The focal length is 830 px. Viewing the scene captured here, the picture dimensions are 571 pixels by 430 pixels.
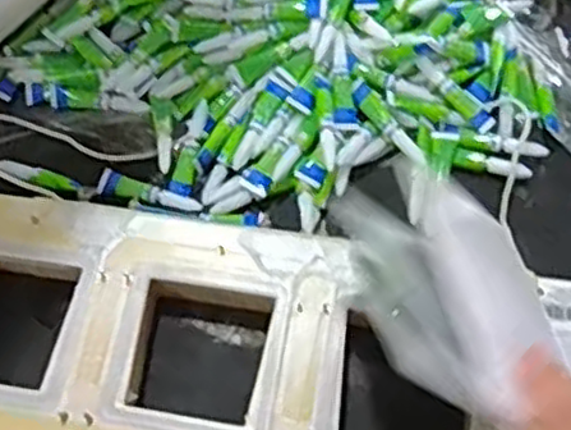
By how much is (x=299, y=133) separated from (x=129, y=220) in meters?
0.14

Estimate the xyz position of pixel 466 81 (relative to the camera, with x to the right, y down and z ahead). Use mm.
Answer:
(143, -106, 654)

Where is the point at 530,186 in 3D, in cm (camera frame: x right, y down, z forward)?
(18.3, -2.2, 62.4)

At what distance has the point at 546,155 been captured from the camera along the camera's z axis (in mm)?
627

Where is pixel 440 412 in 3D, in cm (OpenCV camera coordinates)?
(10.3, 13.2, 56.9)

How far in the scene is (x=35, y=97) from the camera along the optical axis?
2.188ft

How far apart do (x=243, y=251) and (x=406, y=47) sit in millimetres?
211

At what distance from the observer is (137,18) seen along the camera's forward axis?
680mm

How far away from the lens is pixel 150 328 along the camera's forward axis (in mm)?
588

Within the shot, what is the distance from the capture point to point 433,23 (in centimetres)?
66.2

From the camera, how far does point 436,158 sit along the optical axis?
0.63m

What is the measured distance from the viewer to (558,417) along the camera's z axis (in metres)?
0.39

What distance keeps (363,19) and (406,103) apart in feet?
0.25

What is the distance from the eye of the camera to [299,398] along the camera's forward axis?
529mm

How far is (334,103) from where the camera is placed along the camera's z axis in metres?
0.63
